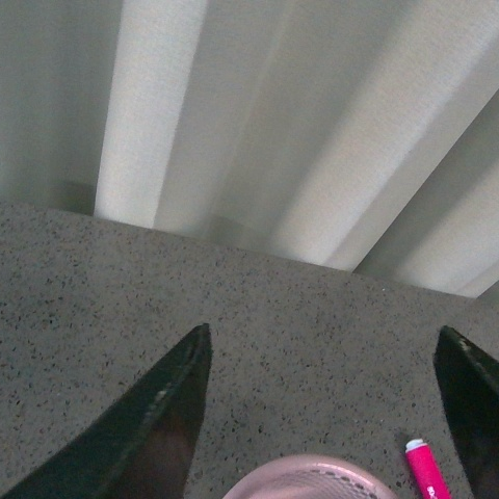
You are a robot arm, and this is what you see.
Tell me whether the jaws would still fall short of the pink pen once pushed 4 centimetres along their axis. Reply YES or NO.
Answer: YES
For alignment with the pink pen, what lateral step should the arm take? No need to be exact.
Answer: The left/right gap between the gripper fingers and the pink pen measures 9 centimetres to the right.
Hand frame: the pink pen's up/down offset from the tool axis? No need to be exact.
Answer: Looking through the wrist camera, the vertical separation between the gripper's forward line and the pink pen is 19 centimetres down.
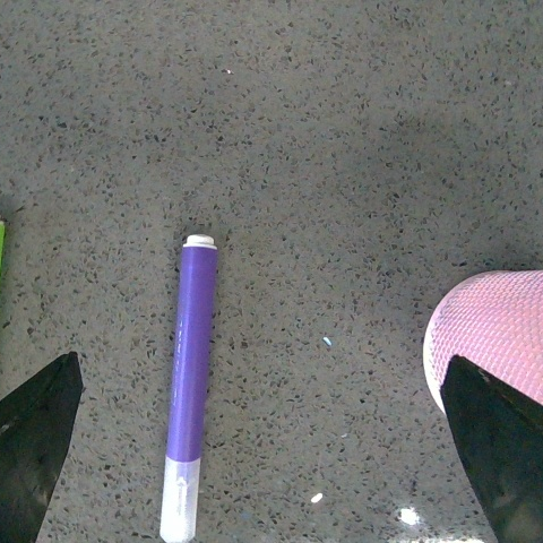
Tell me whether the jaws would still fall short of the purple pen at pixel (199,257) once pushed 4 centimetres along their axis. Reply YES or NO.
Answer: YES
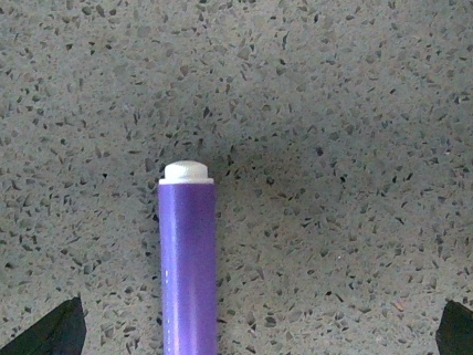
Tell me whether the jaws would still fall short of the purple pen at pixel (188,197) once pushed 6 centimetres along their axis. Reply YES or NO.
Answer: NO
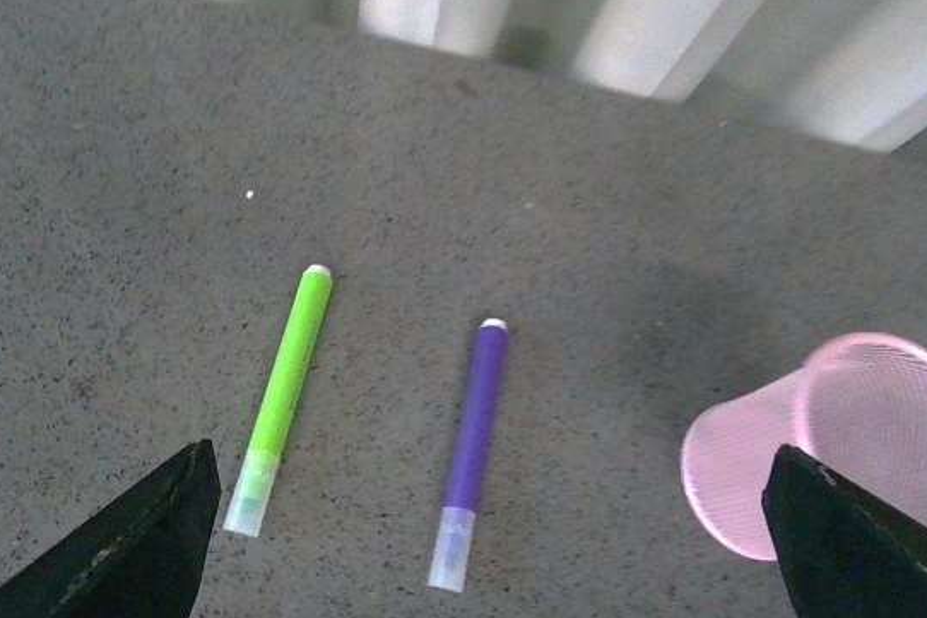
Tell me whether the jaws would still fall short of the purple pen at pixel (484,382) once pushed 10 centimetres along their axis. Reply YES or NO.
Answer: YES
